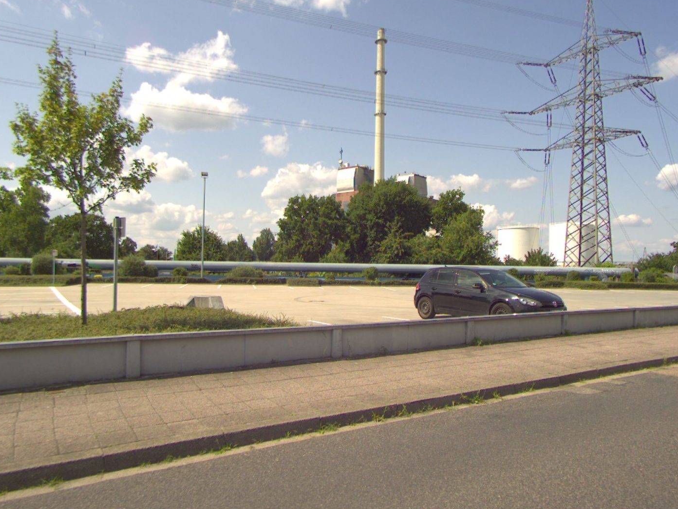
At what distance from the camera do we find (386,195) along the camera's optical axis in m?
79.4

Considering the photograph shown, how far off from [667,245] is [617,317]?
271ft

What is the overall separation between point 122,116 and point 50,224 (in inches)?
3176

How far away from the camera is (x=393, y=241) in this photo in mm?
54994

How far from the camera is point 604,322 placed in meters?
11.3

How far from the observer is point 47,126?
22.4ft

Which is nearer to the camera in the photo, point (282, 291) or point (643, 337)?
point (643, 337)

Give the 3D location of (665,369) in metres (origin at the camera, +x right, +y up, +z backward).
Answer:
(4.67, -1.59, -7.25)

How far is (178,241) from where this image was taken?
221 ft

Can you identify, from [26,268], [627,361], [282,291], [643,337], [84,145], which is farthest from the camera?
[26,268]

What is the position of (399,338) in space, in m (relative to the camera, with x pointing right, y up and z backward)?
(1.00, -1.35, -8.08)

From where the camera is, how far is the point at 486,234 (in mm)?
56520

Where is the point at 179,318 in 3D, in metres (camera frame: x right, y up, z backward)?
(-2.08, -0.79, -6.09)

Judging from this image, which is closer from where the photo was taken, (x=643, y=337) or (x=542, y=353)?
(x=542, y=353)

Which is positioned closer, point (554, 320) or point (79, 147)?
point (79, 147)

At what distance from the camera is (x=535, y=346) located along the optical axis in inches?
313

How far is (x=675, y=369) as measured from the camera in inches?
288

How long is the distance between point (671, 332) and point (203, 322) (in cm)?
959

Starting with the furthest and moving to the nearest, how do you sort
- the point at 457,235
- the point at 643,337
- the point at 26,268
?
the point at 457,235 > the point at 26,268 > the point at 643,337

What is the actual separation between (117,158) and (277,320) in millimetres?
3465

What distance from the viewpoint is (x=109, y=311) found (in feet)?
20.6

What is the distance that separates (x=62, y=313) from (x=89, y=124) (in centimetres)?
294

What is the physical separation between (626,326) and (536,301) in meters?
1.96
